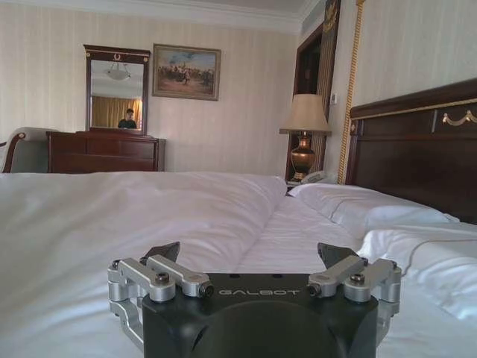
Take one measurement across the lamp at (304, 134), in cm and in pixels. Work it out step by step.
Physical size: about 59.0 cm
Endpoints: (295, 95), (312, 163)
Size in pixels = sqrt((312 - 295)^2 + (163 - 95)^2) = 70 px
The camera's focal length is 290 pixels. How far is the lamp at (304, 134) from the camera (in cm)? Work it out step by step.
Depth = focal length * physical size / size in pixels = 290 * 59.0 / 70 = 244.4 cm
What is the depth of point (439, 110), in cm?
125.0
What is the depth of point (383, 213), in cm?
115.5
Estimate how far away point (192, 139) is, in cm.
367.0
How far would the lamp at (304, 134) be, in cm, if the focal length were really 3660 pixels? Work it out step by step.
Depth = focal length * physical size / size in pixels = 3660 * 59.0 / 70 = 3084.9 cm
